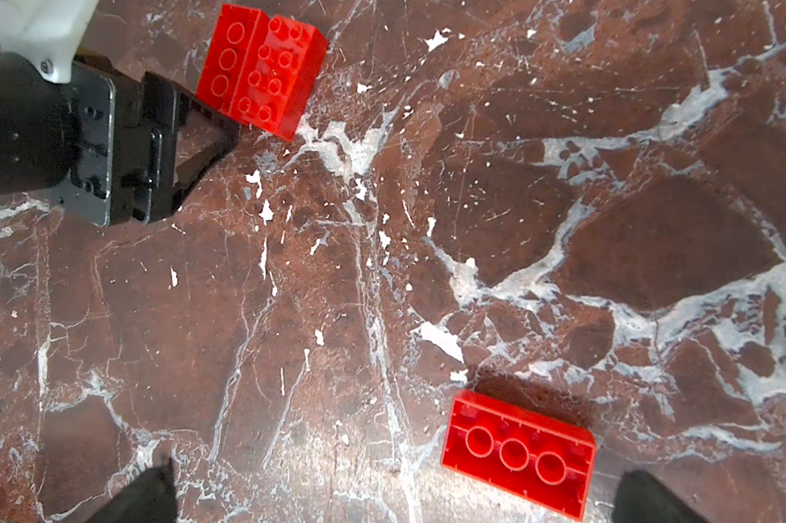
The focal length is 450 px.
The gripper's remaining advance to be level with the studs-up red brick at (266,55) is 22.4 centimetres.
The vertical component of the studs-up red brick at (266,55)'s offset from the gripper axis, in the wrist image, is 5.6 centimetres up.
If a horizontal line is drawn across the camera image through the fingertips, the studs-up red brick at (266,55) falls above it.
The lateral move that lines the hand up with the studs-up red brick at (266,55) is 7.7 centimetres to the left.
